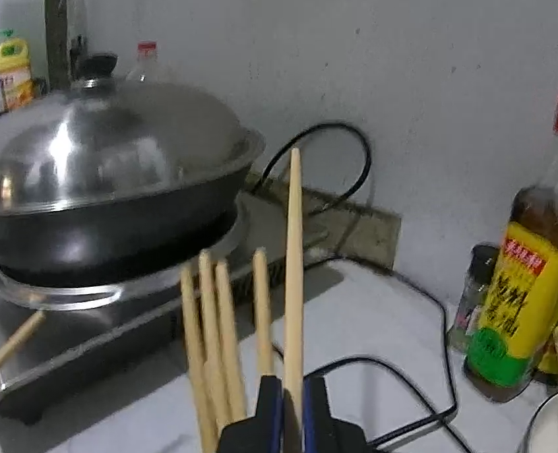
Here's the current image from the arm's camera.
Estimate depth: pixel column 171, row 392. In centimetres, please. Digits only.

31.7

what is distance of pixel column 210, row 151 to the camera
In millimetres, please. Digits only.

326

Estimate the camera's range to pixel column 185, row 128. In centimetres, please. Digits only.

31.7

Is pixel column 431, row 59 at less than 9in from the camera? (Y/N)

N

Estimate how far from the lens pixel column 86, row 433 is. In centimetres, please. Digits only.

26.8

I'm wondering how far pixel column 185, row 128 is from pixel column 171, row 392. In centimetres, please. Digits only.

22.0

